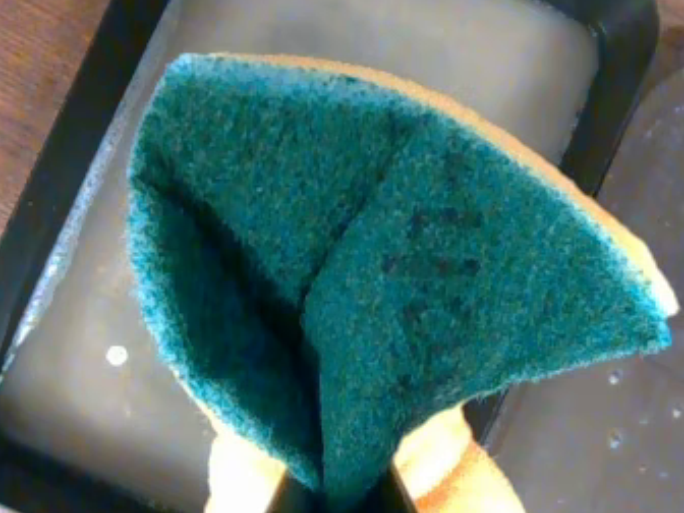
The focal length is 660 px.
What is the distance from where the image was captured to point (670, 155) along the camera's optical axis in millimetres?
282

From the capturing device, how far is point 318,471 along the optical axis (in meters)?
0.085

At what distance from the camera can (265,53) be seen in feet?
0.909

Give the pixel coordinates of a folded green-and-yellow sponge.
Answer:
(387, 277)

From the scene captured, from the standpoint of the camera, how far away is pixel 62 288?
0.898ft

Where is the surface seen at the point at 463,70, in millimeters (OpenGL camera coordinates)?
(51, 79, -279)

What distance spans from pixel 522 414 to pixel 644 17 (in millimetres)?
164

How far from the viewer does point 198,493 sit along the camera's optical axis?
0.900 feet

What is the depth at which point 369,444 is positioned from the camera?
83mm

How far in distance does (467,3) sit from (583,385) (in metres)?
0.170

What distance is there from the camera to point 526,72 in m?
0.280

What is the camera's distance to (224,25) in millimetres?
277

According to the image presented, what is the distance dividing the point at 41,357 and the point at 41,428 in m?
0.029

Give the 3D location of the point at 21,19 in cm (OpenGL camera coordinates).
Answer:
(-13.5, 10.0, -27.7)
